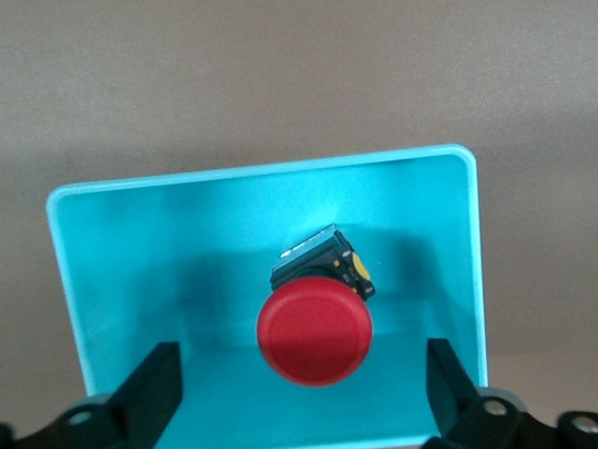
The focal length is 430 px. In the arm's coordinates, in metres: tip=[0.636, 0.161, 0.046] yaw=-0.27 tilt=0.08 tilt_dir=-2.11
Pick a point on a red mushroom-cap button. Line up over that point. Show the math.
Red mushroom-cap button: pixel (315, 333)
Where the gripper would land: (305, 351)
Offset right in the picture ≈ 0.006 m
Offset up in the picture ≈ 0.019 m
Picture right, in the arm's axes = (cos(yaw), sin(yaw)) = (cos(-0.27), sin(-0.27)) = (0.964, -0.267)
Picture up, in the arm's axes = (-sin(yaw), cos(yaw)) = (0.267, 0.964)
Move = offset right · picture right + offset up · picture up = 0.006 · (0.964, -0.267) + 0.019 · (0.267, 0.964) = (0.011, 0.017) m
Goal = tip + move = (0.636, 0.161) + (0.011, 0.017) = (0.647, 0.178) m
Length of the move = √(0.011² + 0.017²) = 0.02025 m
Lined up before moving (within 0.02 m)? 0.02025 ≥ 0.02, so no
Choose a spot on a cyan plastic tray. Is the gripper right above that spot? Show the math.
Cyan plastic tray: pixel (110, 240)
Where the gripper would land: (305, 351)
Offset right in the picture ≈ -0.075 m
Offset up in the picture ≈ 0.045 m
Picture right, in the arm's axes = (cos(yaw), sin(yaw)) = (cos(-0.27), sin(-0.27)) = (0.964, -0.267)
Picture up, in the arm's axes = (-sin(yaw), cos(yaw)) = (0.267, 0.964)
Move = offset right · picture right + offset up · picture up = -0.075 · (0.964, -0.267) + 0.045 · (0.267, 0.964) = (-0.060, 0.063) m
Goal = tip + move = (0.636, 0.161) + (-0.060, 0.063) = (0.576, 0.224) m
Length of the move = √((-0.060)² + 0.063²) = 0.087 m
Lined up (within 0.02 m)? 0.087 ≥ 0.02, so no
